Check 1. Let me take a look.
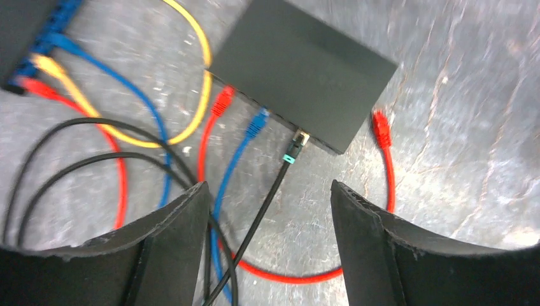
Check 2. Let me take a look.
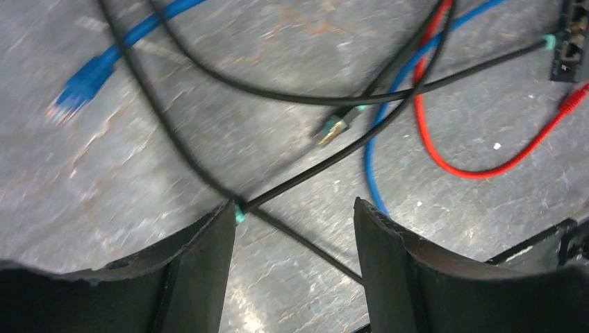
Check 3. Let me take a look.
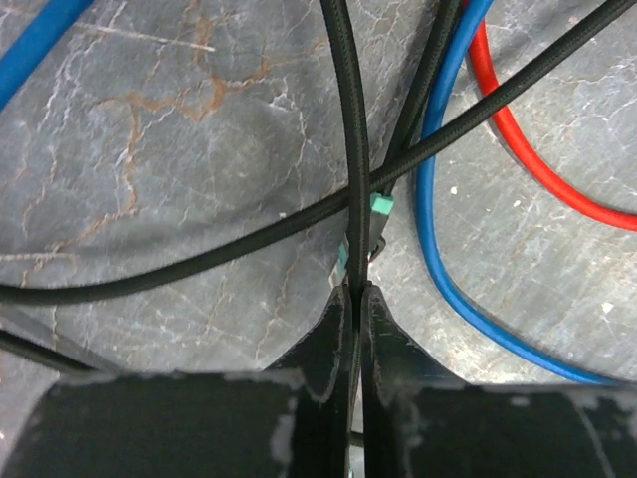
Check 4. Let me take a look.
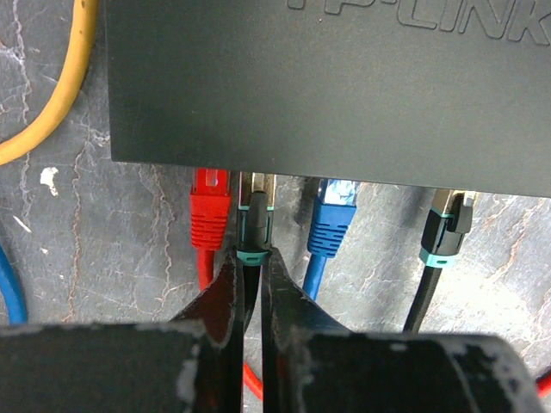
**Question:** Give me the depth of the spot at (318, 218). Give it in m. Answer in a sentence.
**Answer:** The spot at (318, 218) sits 0.129 m from the camera.

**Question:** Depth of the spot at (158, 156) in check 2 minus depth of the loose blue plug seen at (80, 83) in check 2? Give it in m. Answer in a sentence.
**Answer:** From the viewpoint, the spot at (158, 156) in check 2 is farther than the loose blue plug seen at (80, 83) in check 2 by approximately 0.035 m.

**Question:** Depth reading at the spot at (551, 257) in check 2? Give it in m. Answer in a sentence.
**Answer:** The spot at (551, 257) in check 2 has a depth from the camera of 0.403 m.

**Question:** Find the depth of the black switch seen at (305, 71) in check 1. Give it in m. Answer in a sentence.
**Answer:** The distance between the camera and the black switch seen at (305, 71) in check 1 comes out to 0.265 m.

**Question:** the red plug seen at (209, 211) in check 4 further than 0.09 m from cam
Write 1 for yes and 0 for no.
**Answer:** 1

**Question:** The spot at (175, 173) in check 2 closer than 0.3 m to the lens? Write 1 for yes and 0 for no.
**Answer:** 1

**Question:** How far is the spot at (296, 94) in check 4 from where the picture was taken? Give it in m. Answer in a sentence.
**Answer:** The spot at (296, 94) in check 4 is at a depth of 0.101 m.

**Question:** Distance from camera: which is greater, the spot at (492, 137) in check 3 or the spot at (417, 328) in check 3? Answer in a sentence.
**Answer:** Out of the spot at (492, 137) in check 3 and the spot at (417, 328) in check 3, the one further from the camera is the spot at (417, 328) in check 3.

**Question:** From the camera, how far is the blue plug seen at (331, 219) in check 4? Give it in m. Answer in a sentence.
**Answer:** The blue plug seen at (331, 219) in check 4 sits 0.129 m from the camera.

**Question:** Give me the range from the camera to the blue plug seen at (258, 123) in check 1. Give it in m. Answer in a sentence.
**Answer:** Seen from the camera, the blue plug seen at (258, 123) in check 1 lies at a depth of 0.274 m.

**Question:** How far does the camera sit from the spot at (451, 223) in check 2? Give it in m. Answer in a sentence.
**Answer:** From where the picture was taken, the spot at (451, 223) in check 2 is about 0.312 m away.

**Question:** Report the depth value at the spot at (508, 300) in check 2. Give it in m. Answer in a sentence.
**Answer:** The distance from the camera to the spot at (508, 300) in check 2 is 0.045 m.

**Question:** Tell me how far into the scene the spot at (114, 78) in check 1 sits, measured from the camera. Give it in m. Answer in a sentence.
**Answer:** The depth of the spot at (114, 78) in check 1 is 0.305 m.

